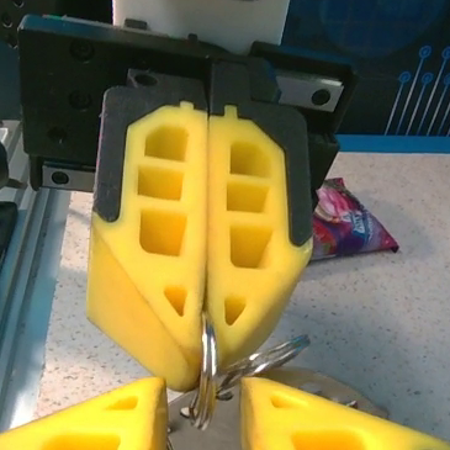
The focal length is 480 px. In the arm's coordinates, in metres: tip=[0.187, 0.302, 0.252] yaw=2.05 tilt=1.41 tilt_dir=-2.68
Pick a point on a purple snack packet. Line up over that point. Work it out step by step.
Purple snack packet: at (347, 229)
Going straight down, the gripper lands at: (203, 402)
Error right in the image: about 0.175 m
Error up in the image: about 0.353 m
Image right, in the arm's axes = (cos(yaw), sin(yaw)) = (cos(2.05), sin(2.05)) = (-0.461, 0.887)
Image up, in the arm's axes = (-sin(yaw), cos(yaw)) = (-0.887, -0.461)
Move = error right * image right + error up * image up = 0.175 * (-0.461, 0.887) + 0.353 * (-0.887, -0.461) = (-0.394, -0.008) m
Target = tip + move = (0.187, 0.302) + (-0.394, -0.008) = (-0.207, 0.294) m
Distance to move = sqrt((-0.394)^2 + (-0.008)^2) = 0.394 m
Already lined up (within 0.02 m)? 0.394 >= 0.02, so no
